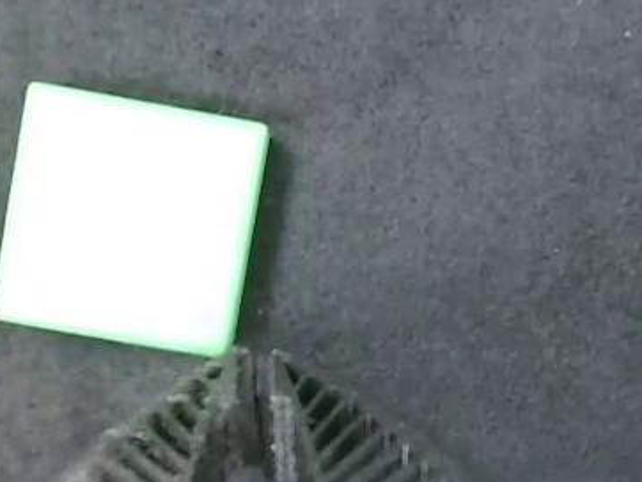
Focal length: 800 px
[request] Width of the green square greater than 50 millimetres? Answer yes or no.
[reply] No
